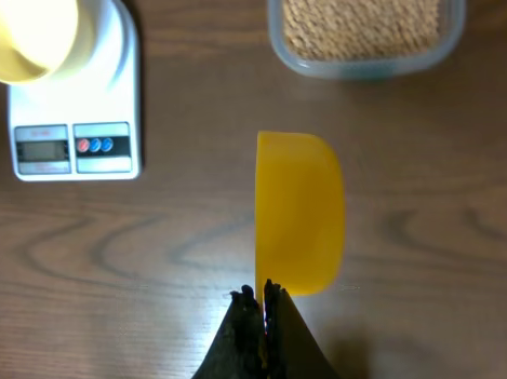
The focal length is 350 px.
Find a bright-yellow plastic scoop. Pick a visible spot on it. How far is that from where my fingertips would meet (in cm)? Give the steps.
Where the fingertips would meet: at (249, 321), depth ≈ 9.5 cm
Bright-yellow plastic scoop: at (301, 204), depth ≈ 10.8 cm
Ahead = object depth − fingertip depth = 10.8 − 9.5 = 1.3 cm
Right of the fingertips ≈ 1.6 cm
Down from the fingertips ≈ -3.1 cm
Distance = √(ahead² + right² + down²) = √(1.3² + 1.6² + (-3.1)²) = 3.7 cm
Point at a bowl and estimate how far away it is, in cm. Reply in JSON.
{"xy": [382, 68], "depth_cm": 29.7}
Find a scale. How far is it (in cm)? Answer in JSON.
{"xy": [75, 124], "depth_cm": 38.6}
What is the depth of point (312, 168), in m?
0.11
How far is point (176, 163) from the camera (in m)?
0.39
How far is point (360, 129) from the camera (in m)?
0.37
